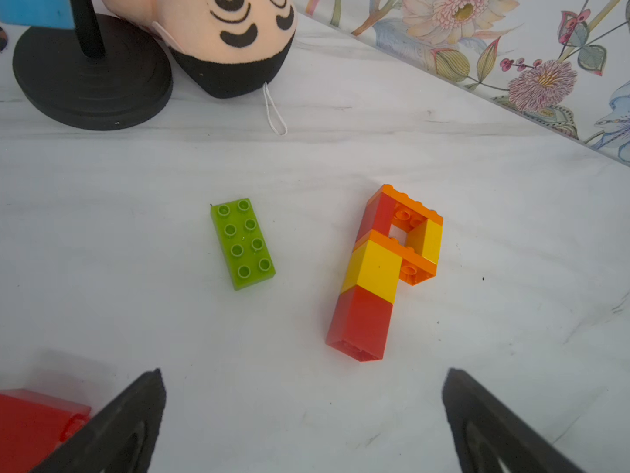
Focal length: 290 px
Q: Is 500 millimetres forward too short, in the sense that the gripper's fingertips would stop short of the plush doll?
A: No.
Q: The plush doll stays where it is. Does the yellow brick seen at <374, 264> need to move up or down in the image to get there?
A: Up.
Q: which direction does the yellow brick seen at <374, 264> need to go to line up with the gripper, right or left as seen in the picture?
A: Left.
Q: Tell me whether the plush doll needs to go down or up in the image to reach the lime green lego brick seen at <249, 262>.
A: Down.
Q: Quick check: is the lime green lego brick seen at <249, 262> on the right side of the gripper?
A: No.
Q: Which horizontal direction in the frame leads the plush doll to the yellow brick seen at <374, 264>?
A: Right.
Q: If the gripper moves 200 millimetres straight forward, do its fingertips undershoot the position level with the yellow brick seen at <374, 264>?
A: No.
